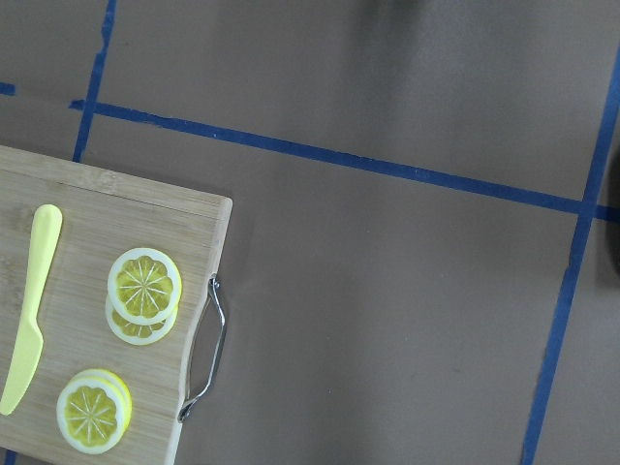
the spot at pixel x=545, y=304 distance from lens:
33.1 cm
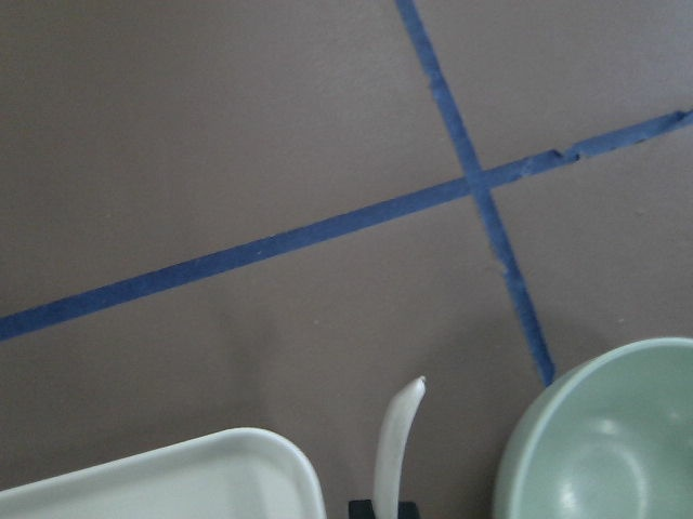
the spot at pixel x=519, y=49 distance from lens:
27.4 cm
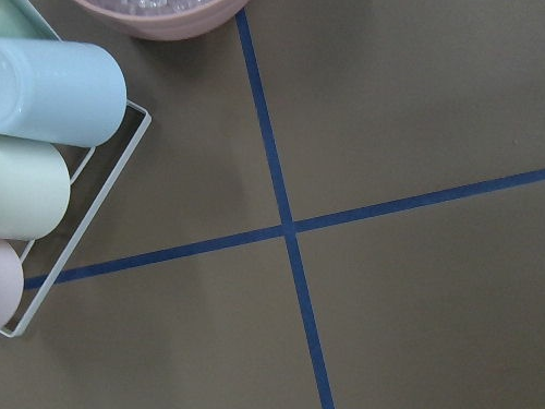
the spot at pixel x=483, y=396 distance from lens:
41.4 cm
